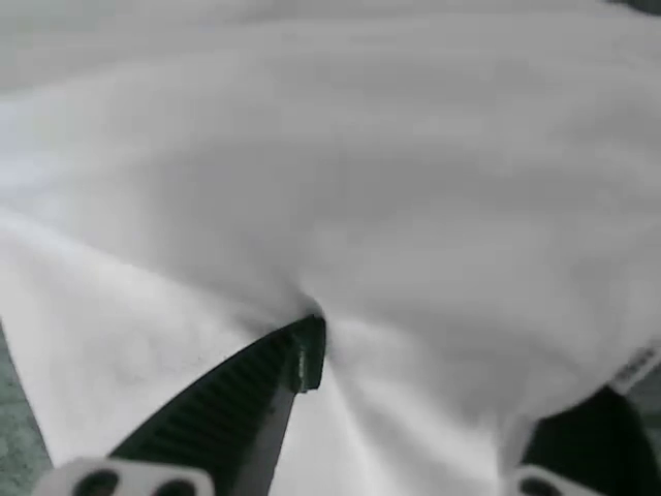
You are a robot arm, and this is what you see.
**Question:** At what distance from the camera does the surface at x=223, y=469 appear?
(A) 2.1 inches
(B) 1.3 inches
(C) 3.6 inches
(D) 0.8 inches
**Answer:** C

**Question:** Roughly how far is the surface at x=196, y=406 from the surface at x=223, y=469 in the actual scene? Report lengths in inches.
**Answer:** 0.7 inches.

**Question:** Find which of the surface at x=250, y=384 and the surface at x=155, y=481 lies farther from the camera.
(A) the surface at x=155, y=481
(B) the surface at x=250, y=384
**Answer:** B

